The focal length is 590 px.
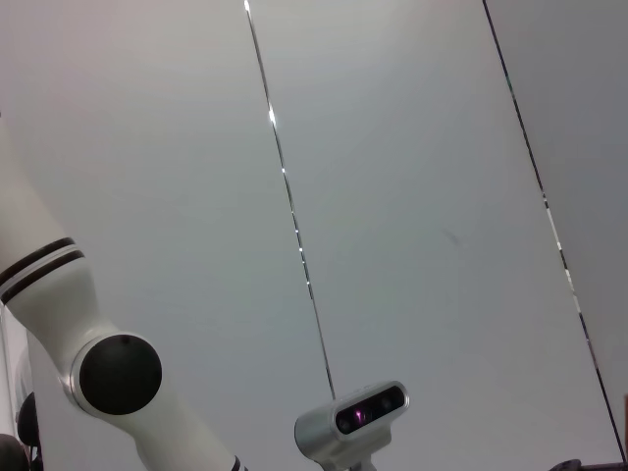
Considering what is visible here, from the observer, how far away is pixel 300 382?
32.26 inches

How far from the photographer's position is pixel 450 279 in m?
0.866

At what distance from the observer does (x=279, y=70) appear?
0.905 metres

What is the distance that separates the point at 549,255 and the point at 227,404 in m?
0.507

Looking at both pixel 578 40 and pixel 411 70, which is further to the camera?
pixel 411 70

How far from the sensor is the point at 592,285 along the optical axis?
0.813 m

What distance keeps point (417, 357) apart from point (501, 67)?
1.542ft

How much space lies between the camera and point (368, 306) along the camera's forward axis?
0.851 meters

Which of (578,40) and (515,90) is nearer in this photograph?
(578,40)

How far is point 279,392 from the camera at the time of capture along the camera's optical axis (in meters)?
0.814

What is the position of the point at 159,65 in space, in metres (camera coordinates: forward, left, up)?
(0.884, 0.238, 0.254)

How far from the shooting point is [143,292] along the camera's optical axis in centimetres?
81.8

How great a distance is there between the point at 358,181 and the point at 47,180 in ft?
1.438

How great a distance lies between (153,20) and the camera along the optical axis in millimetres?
897

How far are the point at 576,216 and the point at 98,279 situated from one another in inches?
25.90

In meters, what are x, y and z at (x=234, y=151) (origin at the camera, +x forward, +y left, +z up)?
(0.872, 0.127, 0.125)

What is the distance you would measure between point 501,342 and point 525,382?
0.062m

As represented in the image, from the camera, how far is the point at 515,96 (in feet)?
3.022

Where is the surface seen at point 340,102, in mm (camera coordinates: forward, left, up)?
(904, -31, 204)

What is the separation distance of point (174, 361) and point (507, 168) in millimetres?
559

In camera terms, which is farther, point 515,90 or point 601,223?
point 515,90
